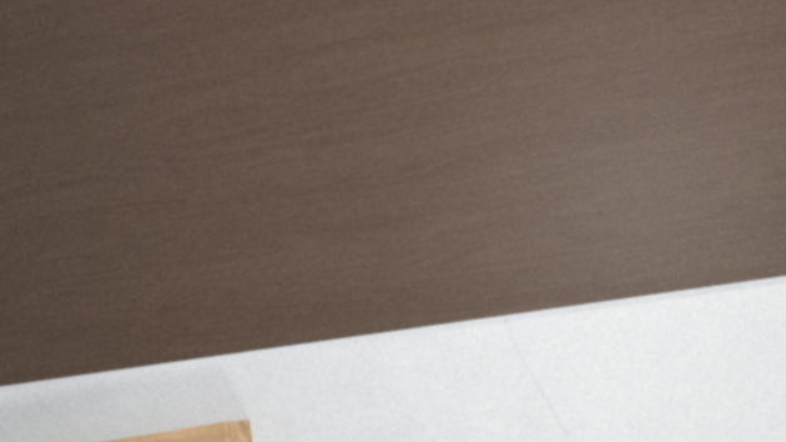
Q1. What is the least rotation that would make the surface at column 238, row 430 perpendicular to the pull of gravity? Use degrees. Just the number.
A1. 90

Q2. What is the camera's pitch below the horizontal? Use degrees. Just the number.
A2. 73

